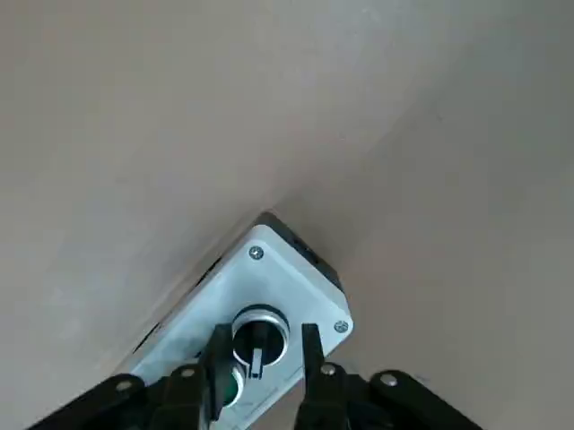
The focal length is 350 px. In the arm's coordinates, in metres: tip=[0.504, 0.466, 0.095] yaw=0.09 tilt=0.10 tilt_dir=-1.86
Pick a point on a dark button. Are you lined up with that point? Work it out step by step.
Dark button: at (258, 331)
Going straight down, the gripper lands at: (270, 329)
Offset right in the picture ≈ -0.006 m
Offset up in the picture ≈ 0.000 m
Picture right, in the arm's axes = (cos(yaw), sin(yaw)) = (cos(0.09), sin(0.09)) = (0.996, 0.090)
Picture up, in the arm's axes = (-sin(yaw), cos(yaw)) = (-0.090, 0.996)
Move = offset right × picture right + offset up × picture up = -0.006 × (0.996, 0.090) + 0.000 × (-0.090, 0.996) = (-0.006, -0.001) m
Target = tip + move = (0.504, 0.466) + (-0.006, -0.001) = (0.498, 0.465) m
Distance to move = √((-0.006)² + (-0.001)²) = 0.006 m
Lined up (within 0.02 m)? 0.006 < 0.02, so yes
